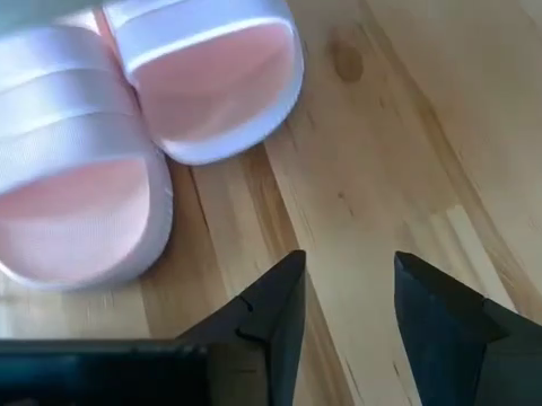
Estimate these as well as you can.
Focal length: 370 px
| the pink slide at (44, 161) approach depth from the fingertips | 57mm |
| the pink slide at (44, 161) alignment move from the tool axis | left by 131mm, then up by 20mm |
